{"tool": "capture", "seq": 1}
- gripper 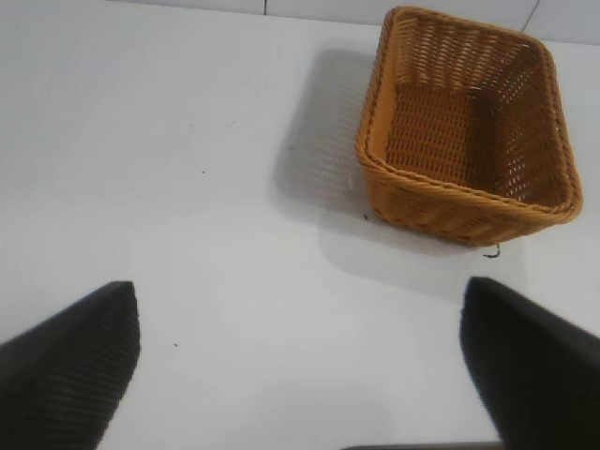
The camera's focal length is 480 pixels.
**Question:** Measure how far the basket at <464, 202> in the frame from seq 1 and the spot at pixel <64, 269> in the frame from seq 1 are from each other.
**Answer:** They're about 13 inches apart.

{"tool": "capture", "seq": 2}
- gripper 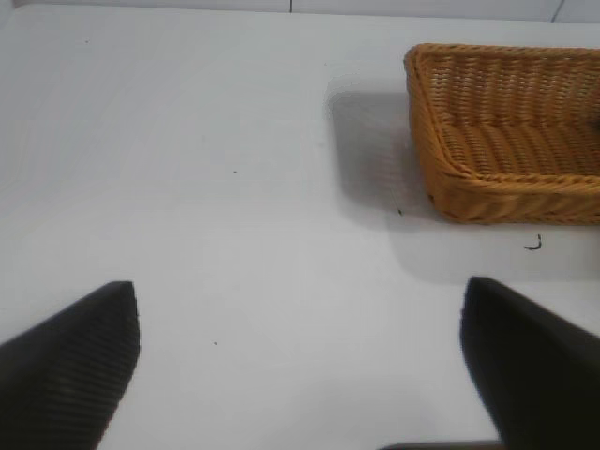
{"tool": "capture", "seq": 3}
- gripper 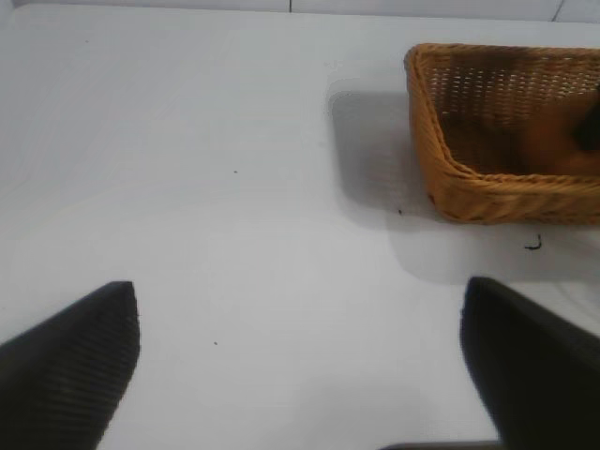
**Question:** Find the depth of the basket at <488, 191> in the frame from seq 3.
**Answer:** Approximately 15 inches.

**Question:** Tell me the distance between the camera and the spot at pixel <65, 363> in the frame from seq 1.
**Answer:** The camera is 4 inches from the spot at pixel <65, 363> in the frame from seq 1.

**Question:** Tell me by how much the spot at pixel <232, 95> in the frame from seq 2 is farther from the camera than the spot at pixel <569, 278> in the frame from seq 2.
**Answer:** Around 5 inches, I think.

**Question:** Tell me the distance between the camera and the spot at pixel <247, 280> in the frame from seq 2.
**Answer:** Close to 16 inches.

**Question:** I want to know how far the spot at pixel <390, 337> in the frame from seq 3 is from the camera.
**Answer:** Looks like 15 inches.

